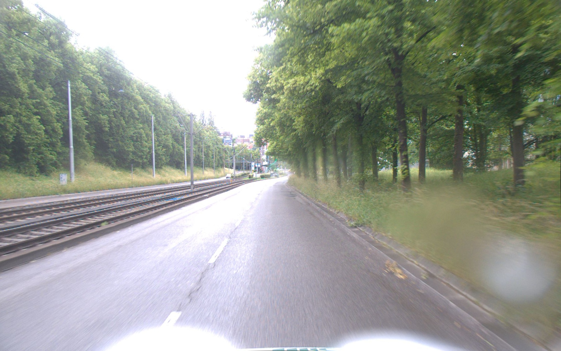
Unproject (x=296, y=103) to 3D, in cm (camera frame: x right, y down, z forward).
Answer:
(46, -262, 1866)

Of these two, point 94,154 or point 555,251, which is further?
point 94,154

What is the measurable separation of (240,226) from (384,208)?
416 cm

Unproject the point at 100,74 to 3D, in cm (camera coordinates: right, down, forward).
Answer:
(-2499, -1270, 6393)

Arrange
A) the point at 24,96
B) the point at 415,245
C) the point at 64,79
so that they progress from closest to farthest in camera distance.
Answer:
the point at 415,245 → the point at 24,96 → the point at 64,79

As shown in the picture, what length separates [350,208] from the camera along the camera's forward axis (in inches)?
620

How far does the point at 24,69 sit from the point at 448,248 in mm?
41363

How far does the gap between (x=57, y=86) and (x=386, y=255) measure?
173 feet

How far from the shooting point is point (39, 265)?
25.8ft

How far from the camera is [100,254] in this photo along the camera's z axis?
8809 mm

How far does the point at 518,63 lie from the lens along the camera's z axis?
18.9 m

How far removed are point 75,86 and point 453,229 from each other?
53.8m

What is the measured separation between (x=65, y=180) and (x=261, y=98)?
2608 centimetres

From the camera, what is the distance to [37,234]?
40.1 feet

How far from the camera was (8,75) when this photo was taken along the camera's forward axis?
123ft

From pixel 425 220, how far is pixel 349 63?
6.16 m

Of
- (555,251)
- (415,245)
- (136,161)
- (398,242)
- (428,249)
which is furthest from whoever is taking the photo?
(136,161)

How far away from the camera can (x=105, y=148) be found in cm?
6600

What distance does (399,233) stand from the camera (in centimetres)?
981

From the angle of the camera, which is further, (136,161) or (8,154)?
(136,161)

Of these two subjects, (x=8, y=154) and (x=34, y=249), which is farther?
(x=8, y=154)

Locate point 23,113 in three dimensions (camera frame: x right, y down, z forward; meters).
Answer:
(-22.23, -4.75, 40.13)

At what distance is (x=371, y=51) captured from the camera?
32.8 ft
